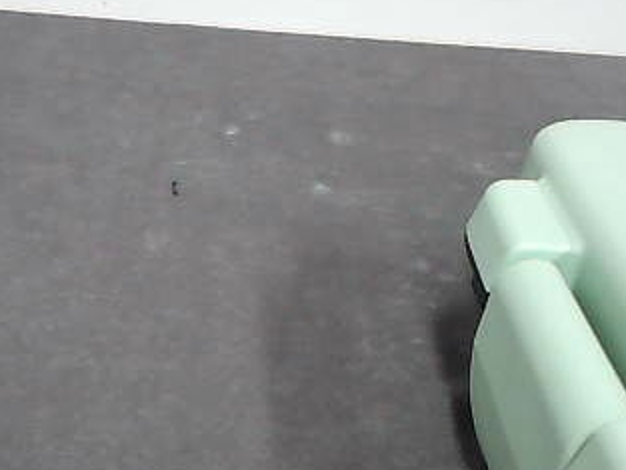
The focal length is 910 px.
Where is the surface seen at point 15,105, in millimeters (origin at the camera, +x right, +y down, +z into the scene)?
(-172, -75, 523)

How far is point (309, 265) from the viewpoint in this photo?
1.325 ft

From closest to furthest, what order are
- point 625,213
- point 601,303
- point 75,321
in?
point 601,303 < point 625,213 < point 75,321

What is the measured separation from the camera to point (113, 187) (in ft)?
1.47

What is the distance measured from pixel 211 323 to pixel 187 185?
0.12 metres

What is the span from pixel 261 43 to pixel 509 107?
188 millimetres

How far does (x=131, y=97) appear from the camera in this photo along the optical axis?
0.56m

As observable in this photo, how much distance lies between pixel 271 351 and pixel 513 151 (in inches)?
10.01

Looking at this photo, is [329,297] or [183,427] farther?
[329,297]

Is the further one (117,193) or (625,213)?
(117,193)

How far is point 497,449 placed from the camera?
270 mm

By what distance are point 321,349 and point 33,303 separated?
0.378 feet

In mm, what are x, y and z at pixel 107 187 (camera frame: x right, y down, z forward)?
(-102, -24, 447)

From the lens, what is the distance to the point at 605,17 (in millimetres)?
720

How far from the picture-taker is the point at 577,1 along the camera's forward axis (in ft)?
2.34

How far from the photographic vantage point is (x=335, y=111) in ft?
1.87

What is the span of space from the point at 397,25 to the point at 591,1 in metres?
0.15

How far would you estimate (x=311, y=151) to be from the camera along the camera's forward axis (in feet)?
1.68

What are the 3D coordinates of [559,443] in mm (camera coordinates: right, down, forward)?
(60, 51, 221)

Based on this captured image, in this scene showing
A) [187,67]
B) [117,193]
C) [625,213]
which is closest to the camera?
[625,213]

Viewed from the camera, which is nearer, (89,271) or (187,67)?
(89,271)

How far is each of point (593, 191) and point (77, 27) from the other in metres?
0.47

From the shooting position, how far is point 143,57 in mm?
621
